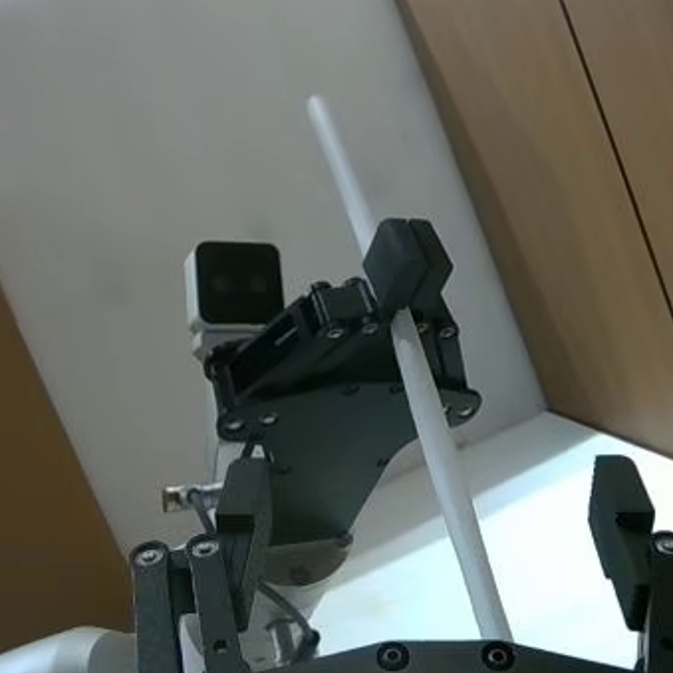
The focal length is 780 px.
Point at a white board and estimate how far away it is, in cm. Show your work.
Position in the image: (114, 96)
Edge pixels: (6, 292), (441, 129)
Size in pixels = √((441 − 6)² + (292 − 129)²) = 465 px
Actual size ≈ 52.9 cm
Depth = focal length × actual size / size in pixels = 780 × 52.9 / 465 = 88.7 cm
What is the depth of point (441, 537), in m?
0.759
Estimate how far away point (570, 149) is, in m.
0.682
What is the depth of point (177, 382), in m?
0.882
